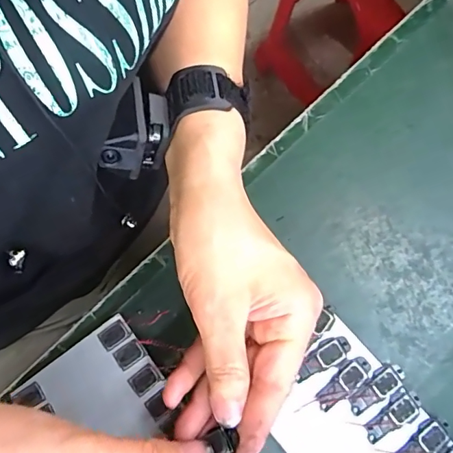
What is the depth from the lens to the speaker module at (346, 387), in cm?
28.9
